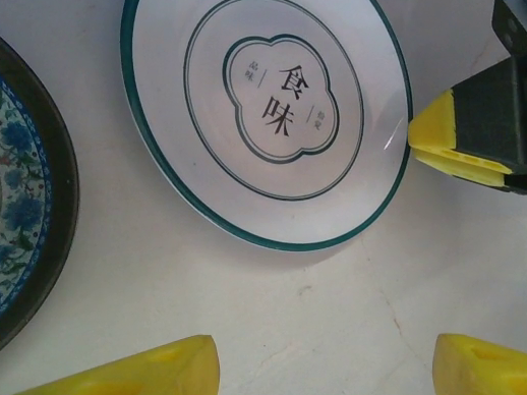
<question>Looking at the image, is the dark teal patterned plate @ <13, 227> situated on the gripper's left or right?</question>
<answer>Left.</answer>
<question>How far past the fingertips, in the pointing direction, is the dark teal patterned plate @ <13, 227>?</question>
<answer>60 millimetres.</answer>
